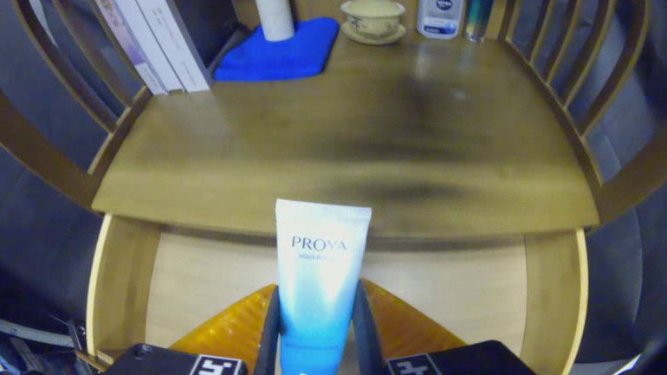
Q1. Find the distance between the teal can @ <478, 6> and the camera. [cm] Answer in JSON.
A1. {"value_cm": 27}

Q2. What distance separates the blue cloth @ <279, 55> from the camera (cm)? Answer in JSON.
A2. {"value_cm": 29}

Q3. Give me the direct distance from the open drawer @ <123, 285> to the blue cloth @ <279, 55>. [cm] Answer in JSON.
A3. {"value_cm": 37}

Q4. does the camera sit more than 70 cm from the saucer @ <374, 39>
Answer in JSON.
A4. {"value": false}

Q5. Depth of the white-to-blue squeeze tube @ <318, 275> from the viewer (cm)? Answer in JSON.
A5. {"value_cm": 12}

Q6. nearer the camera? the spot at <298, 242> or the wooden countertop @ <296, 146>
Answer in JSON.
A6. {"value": "spot at <298, 242>"}

